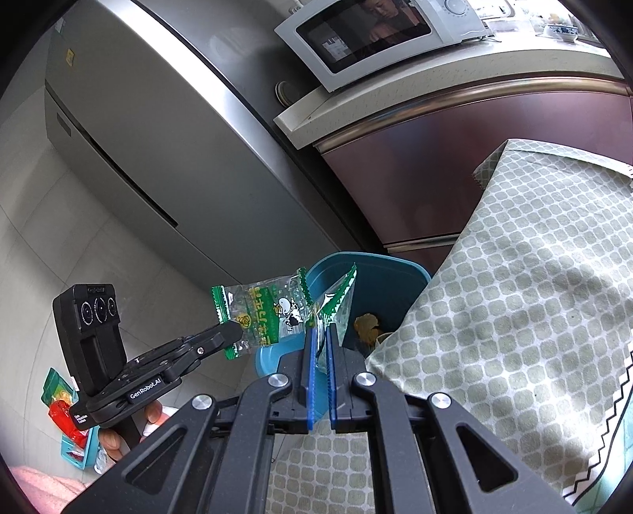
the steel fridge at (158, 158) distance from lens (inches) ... 18.7
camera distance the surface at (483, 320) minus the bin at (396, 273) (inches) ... -6.6
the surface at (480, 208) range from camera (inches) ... 6.8
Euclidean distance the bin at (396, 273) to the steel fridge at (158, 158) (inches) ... 24.3
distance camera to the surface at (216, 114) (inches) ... 13.8
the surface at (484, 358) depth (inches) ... 4.4
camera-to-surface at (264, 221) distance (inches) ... 23.1
